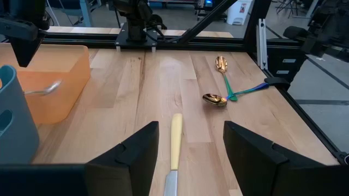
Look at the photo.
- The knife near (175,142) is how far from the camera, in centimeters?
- 28.3 cm.
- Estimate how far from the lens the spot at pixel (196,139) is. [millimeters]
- 300 mm.
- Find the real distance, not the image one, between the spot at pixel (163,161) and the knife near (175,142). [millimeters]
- 35 mm.
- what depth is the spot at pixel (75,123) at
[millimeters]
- 309 mm.
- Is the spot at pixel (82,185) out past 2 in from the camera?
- No.
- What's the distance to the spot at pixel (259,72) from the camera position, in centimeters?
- 48.5 cm.
